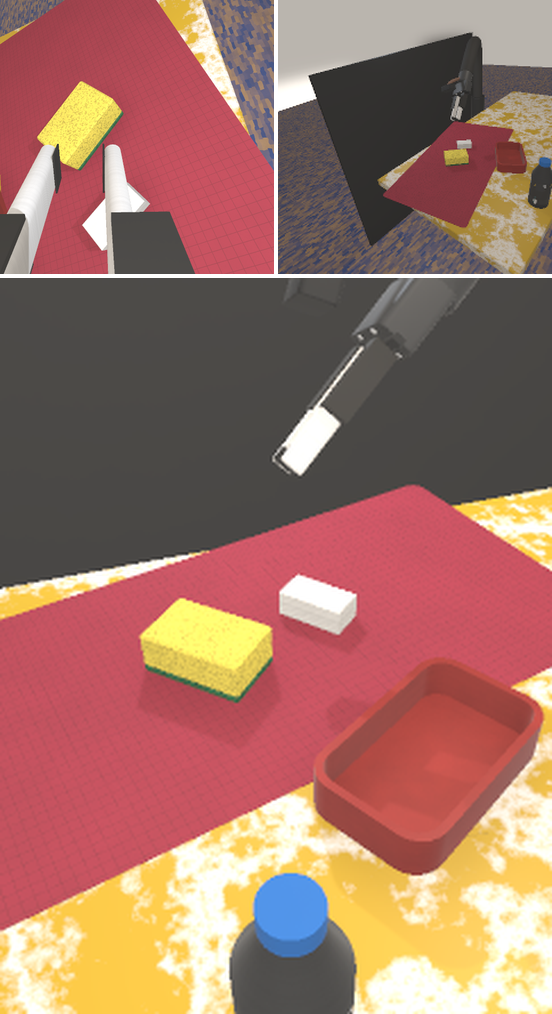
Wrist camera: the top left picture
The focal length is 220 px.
how far till the fingertips are even with the sponge located at (81, 125)
A: 6.4 centimetres
B: 13.6 centimetres
B
What is the lateral distance, with direction, from the gripper tips to the sponge located at (81, 125) in centimeters?
Left by 1.1 centimetres.
